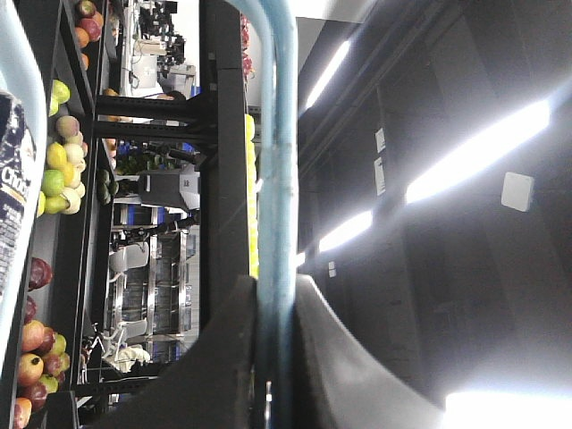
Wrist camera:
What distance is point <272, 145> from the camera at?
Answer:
approximately 0.13 meters
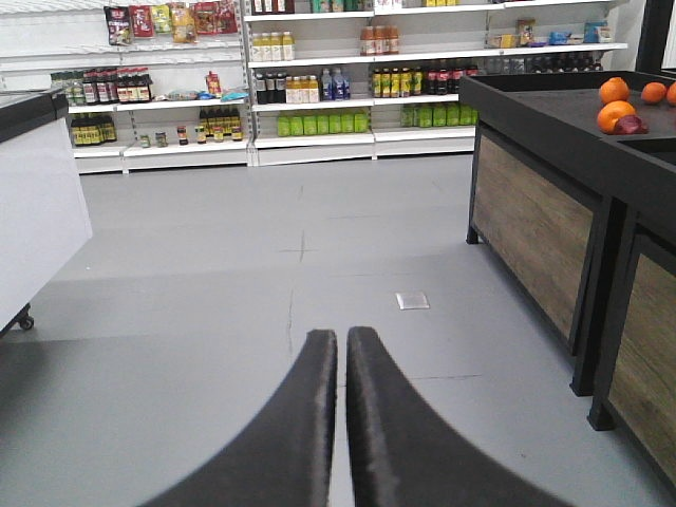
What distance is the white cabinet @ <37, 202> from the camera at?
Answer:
approximately 1.54 meters
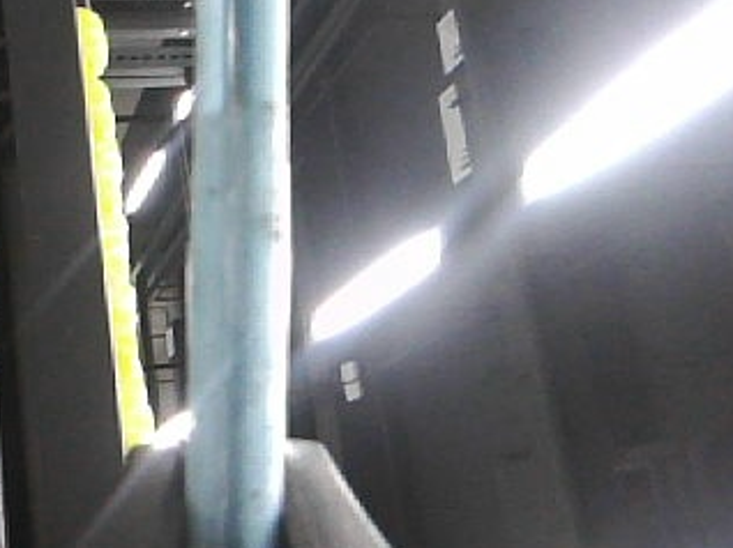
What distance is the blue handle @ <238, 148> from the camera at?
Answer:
approximately 0.12 meters
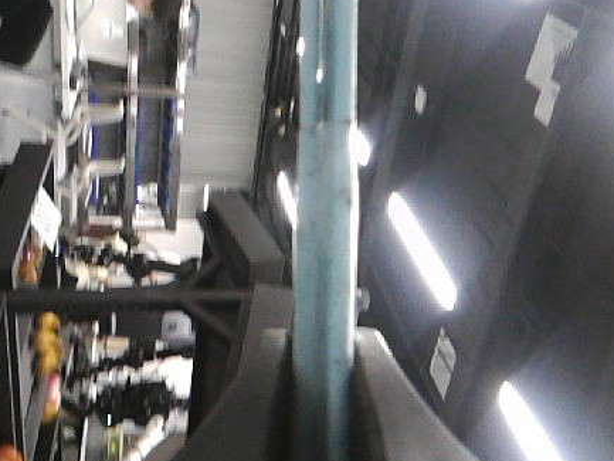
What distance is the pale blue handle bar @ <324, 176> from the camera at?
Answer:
approximately 0.11 meters
